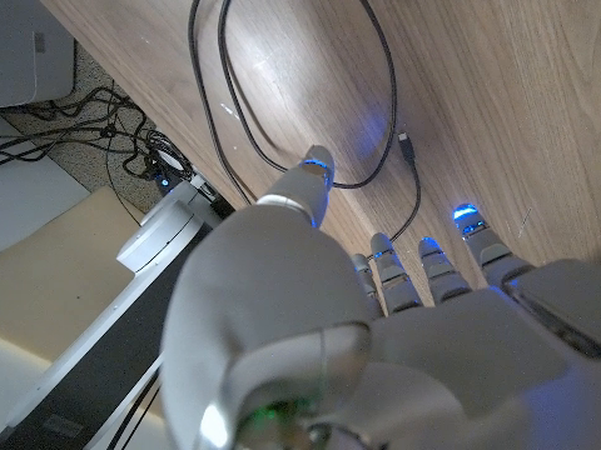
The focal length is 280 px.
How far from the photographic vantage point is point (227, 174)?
298mm

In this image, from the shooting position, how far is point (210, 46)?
257mm

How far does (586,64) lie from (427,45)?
0.523ft

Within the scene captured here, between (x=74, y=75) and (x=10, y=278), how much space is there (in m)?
0.65

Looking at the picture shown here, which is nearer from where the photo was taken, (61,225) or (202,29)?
(202,29)

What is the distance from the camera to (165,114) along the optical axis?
0.927ft

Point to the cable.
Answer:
[391, 120]

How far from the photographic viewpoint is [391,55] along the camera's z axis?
24.9 cm

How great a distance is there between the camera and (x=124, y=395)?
0.49 m

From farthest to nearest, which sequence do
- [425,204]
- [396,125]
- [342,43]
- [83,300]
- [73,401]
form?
1. [83,300]
2. [73,401]
3. [425,204]
4. [396,125]
5. [342,43]

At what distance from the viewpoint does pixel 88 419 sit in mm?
470

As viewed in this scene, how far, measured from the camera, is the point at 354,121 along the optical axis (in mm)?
274

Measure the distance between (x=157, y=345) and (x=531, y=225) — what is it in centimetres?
61.0

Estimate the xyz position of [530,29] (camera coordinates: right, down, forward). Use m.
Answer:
(0.207, -0.162, 0.232)

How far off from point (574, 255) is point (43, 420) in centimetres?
78.5

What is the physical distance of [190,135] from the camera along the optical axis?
0.950ft

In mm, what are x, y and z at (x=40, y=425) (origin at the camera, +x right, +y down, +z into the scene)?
(-373, 270, 445)

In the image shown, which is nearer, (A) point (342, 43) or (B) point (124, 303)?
(A) point (342, 43)
